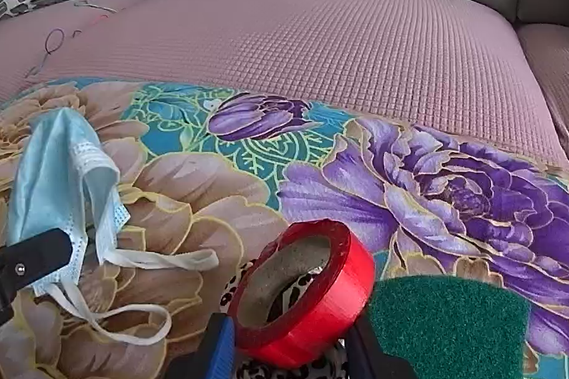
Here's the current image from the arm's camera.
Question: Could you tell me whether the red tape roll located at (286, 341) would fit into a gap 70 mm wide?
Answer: yes

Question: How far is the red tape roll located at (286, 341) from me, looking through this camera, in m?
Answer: 0.104

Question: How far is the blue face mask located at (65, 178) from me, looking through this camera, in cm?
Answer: 14.6

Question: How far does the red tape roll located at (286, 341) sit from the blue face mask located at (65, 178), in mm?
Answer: 117

